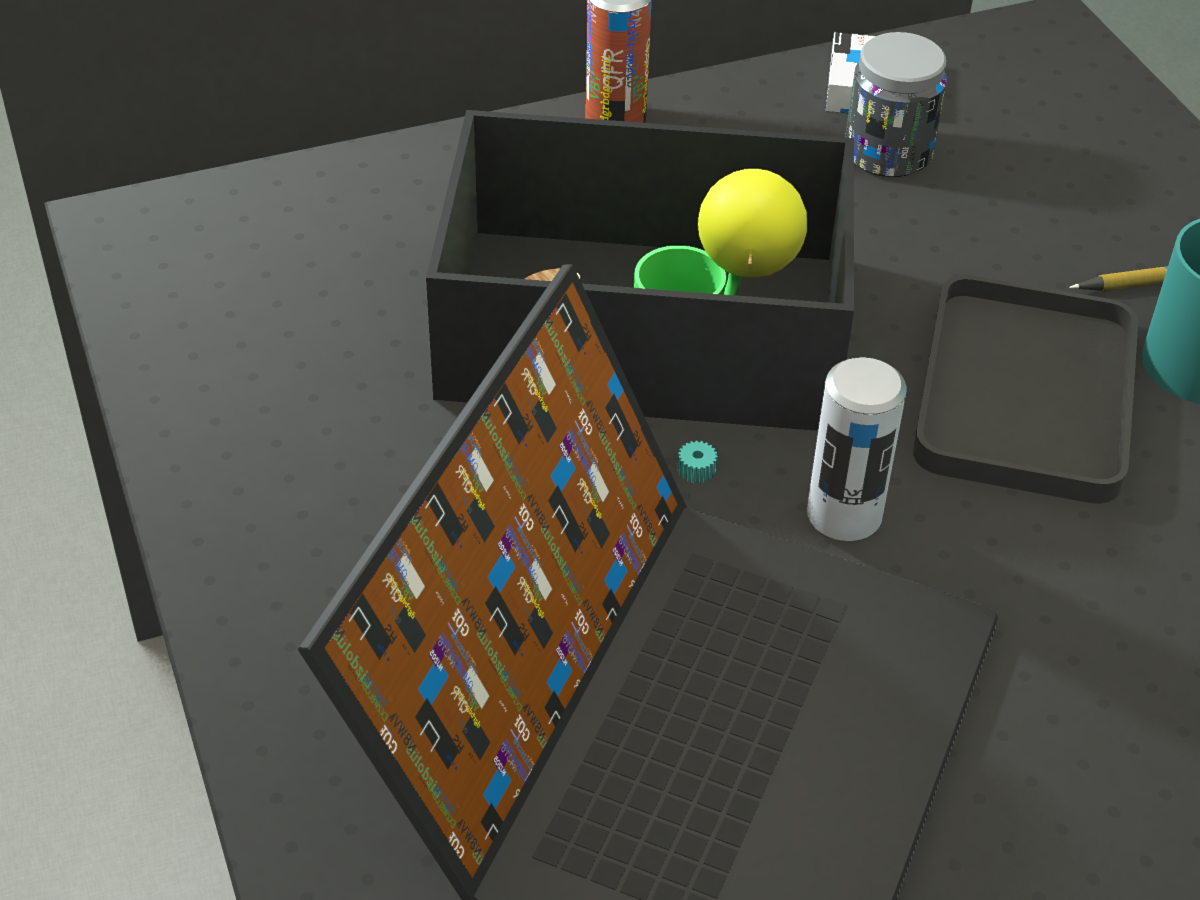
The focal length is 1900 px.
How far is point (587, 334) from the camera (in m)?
1.23
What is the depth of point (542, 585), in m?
1.18
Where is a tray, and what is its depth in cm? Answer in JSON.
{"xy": [1029, 389], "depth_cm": 143.6}
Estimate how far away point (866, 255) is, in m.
1.55
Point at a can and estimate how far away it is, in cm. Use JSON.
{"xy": [855, 448], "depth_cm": 125.7}
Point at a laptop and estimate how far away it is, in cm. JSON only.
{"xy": [633, 662], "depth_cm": 123.6}
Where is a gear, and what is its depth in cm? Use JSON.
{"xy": [697, 461], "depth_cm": 135.9}
